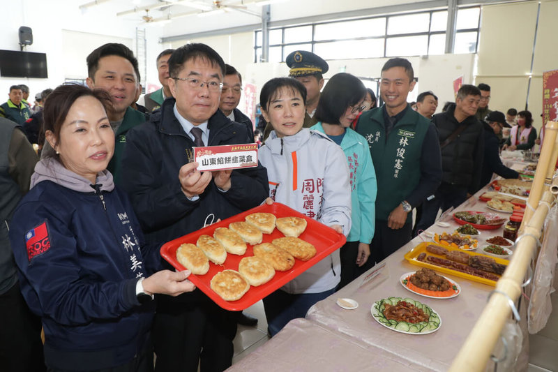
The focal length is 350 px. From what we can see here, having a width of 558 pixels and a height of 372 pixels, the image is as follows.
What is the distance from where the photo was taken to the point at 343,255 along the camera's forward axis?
2205 mm

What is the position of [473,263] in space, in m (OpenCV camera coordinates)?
(1.01, 0.40, 1.82)

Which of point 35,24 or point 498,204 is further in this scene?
point 35,24

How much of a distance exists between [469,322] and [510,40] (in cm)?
991

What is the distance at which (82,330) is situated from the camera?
116 cm

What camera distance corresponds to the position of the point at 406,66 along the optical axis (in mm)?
2621

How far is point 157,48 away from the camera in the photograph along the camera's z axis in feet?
53.3

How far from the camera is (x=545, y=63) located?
855 centimetres

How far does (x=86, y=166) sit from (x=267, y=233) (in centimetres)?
79

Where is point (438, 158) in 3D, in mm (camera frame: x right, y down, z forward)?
(1167, -204, 2574)

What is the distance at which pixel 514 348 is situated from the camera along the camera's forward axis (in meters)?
0.67

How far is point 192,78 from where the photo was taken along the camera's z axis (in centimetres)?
148

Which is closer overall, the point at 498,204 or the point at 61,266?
the point at 61,266

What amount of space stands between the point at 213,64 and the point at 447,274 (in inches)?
60.0

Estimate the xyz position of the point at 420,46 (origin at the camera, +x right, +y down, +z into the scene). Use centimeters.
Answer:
(403, -398, 1004)

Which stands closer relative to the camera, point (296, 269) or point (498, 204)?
point (296, 269)

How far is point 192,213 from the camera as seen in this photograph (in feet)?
5.11

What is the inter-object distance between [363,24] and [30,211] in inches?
456

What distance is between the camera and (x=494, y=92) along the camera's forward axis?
9164 mm

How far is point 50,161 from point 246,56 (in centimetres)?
1354

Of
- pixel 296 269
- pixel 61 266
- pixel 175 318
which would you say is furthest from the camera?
pixel 175 318

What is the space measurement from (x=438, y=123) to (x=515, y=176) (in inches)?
49.9

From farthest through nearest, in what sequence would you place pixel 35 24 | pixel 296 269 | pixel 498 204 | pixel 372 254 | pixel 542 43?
pixel 35 24
pixel 542 43
pixel 498 204
pixel 372 254
pixel 296 269
